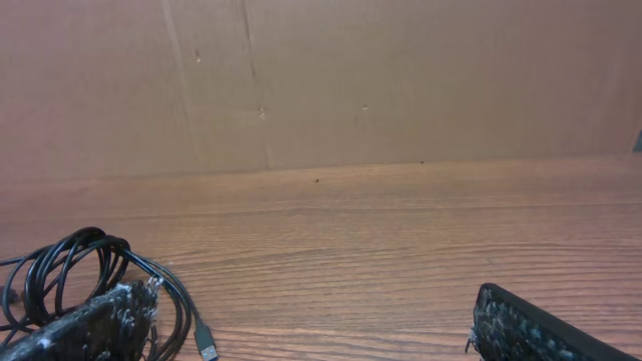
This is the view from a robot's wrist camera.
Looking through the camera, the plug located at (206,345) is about 0.29 meters away.
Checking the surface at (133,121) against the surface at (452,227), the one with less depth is the surface at (452,227).
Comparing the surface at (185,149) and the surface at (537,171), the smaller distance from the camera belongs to the surface at (537,171).
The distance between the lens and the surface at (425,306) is 0.31 meters.
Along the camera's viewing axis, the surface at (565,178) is 0.51 meters out.
